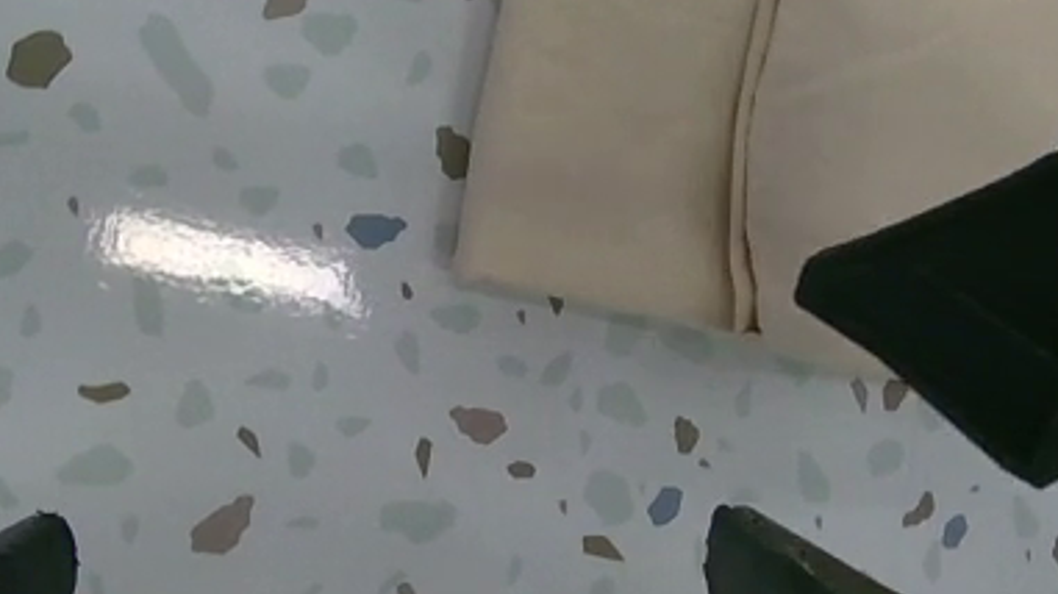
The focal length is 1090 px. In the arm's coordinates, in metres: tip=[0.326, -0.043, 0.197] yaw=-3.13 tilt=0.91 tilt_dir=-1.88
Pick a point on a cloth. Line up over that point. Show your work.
Cloth: at (795, 4)
Spot straight below the gripper: (175, 429)
Gap right in the image ≈ 0.192 m
Gap up in the image ≈ 0.139 m
Image right, in the arm's axes = (cos(yaw), sin(yaw)) = (cos(-3.13), sin(-3.13)) = (-1.000, -0.012)
Image up, in the arm's axes = (-sin(yaw), cos(yaw)) = (0.012, -1.000)
Move = gap right × image right + gap up × image up = 0.192 × (-1.000, -0.012) + 0.139 × (0.012, -1.000) = (-0.190, -0.141) m
Goal = tip + move = (0.326, -0.043) + (-0.190, -0.141) = (0.136, -0.184) m
Distance to move = √((-0.190)² + (-0.141)²) = 0.237 m
Lined up before the move (within 0.02 m)? 0.237 ≥ 0.02, so no
